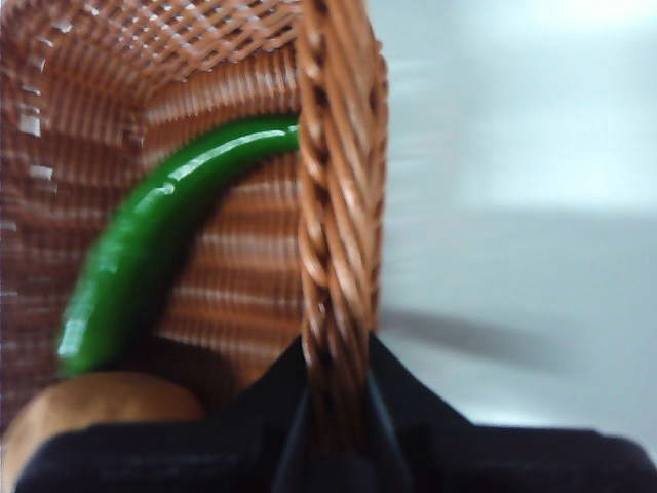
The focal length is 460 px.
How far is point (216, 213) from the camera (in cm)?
21.6
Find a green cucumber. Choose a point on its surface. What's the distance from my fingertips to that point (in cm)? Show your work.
Where the fingertips would meet: at (340, 356), depth: about 12.3 cm
Green cucumber: at (144, 257), depth: about 20.5 cm
Forward = object depth - fingertip depth = 20.5 - 12.3 = 8.2 cm
Right of the fingertips: about -8.6 cm
Down from the fingertips: about -2.4 cm
Distance = sqrt(forward^2 + right^2 + down^2) = sqrt(8.2^2 + (-8.6)^2 + (-2.4)^2) = 12.1 cm
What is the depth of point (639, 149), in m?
0.152
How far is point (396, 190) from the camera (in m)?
0.194
